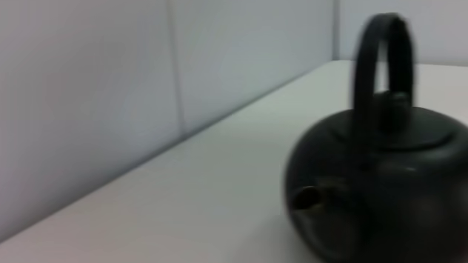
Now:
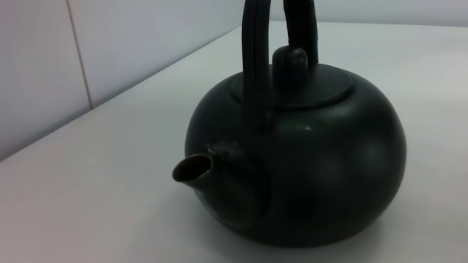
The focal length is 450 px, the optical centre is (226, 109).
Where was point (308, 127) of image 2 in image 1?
[410, 168]
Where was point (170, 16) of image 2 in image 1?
[259, 55]
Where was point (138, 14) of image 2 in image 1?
[231, 52]
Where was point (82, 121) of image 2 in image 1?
[179, 149]
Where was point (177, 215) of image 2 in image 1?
[272, 243]
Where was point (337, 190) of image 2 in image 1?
[438, 231]
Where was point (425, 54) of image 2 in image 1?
out of view
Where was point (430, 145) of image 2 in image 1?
out of view
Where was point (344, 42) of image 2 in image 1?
[434, 84]
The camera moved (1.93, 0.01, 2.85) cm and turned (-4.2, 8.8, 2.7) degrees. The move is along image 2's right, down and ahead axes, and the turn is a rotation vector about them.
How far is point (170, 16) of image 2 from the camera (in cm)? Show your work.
In image 1: (259, 55)
Lens distortion: small
With the camera's turn undone = (259, 55) rotated by (4.2, -8.8, -2.7) degrees = (186, 21)
Parallax in x = 186 - 170 = 16 px
Pixels from centre = 186 - 226 = -40 px
Depth = (focal length * move right - pixels from centre * move ahead) / parallax = (450 * 1.93 - (-40) * 2.85) / 16 = (868.5 - (-114)) / 16 = 982.5 / 16 = 61.4 cm
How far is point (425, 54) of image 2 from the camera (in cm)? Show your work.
In image 1: out of view, so can't triangulate
Depth: about 56.4 cm
